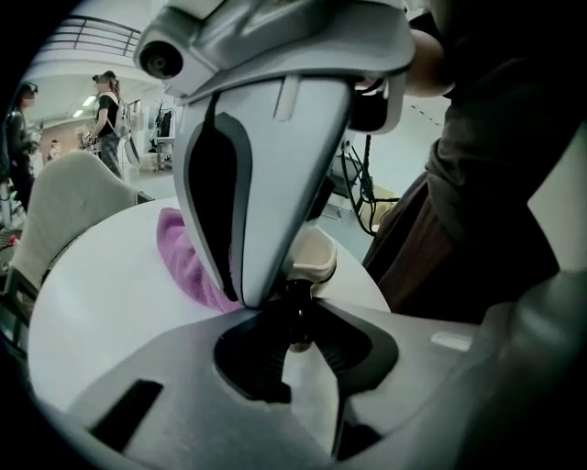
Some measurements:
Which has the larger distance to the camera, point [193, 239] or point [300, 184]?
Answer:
point [193, 239]
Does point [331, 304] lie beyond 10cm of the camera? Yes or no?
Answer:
No.
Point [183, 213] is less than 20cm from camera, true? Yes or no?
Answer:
Yes.
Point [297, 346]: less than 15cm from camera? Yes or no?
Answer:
Yes.
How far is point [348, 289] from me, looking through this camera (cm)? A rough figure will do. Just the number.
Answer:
20
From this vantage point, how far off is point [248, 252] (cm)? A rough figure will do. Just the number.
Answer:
6
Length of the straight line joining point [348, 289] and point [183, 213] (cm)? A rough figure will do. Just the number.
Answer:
22
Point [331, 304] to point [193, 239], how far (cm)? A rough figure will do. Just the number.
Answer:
10
